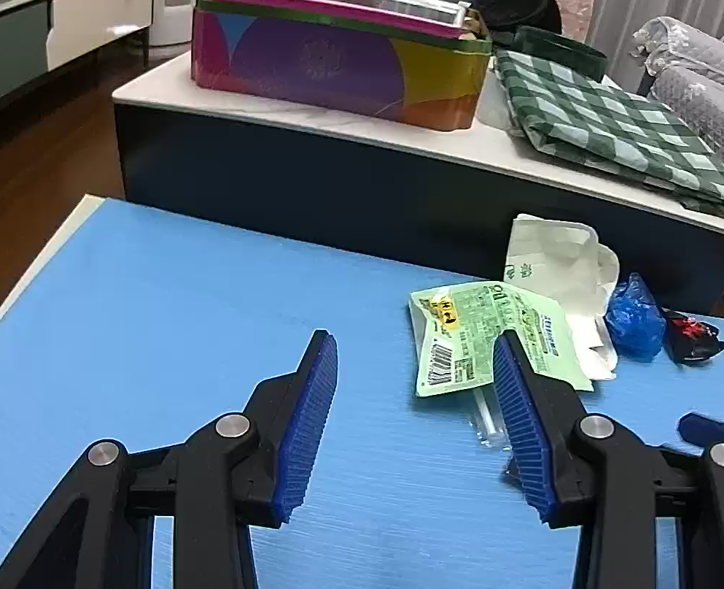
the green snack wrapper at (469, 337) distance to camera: 29 cm
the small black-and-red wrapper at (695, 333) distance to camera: 31 cm
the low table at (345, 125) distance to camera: 31 cm
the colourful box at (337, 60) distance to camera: 30 cm
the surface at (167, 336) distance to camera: 28 cm
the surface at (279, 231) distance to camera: 36 cm
